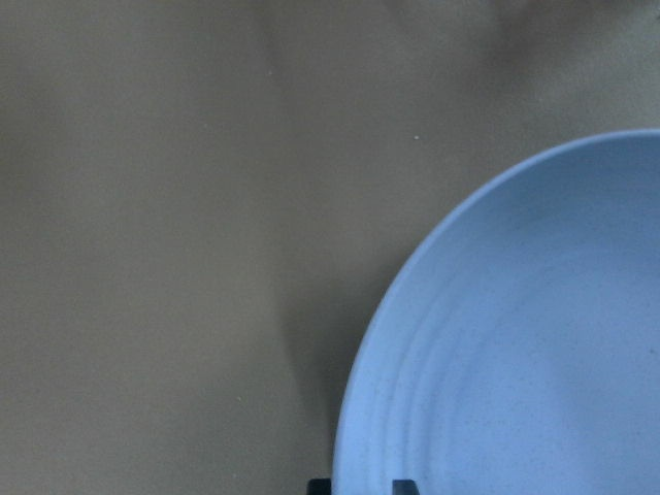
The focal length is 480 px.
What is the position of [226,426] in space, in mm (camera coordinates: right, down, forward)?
(-35, 60, 163)

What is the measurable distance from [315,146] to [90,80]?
3.14 inches

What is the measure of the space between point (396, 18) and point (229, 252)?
106 mm

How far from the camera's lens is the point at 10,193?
15.8 centimetres

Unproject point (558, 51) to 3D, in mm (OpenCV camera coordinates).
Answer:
(89, -78, 186)

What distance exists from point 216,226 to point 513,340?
114 millimetres

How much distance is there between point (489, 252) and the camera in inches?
6.53

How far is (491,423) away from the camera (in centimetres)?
17.1

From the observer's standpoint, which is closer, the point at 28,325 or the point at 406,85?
the point at 28,325

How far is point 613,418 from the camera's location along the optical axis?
176 mm

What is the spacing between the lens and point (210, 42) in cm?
16.9

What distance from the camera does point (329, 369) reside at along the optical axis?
0.168 meters

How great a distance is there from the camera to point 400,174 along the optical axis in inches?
6.90

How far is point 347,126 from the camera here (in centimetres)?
17.4

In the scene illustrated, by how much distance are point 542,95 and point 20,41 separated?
18.8 centimetres

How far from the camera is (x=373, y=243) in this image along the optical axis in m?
0.173

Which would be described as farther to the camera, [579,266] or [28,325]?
[579,266]

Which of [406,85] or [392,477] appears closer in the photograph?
[392,477]

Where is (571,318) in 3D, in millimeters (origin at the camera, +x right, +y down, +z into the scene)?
(89, 25, 177)

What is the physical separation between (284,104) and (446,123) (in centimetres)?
6.0

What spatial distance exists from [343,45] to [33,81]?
0.108 metres
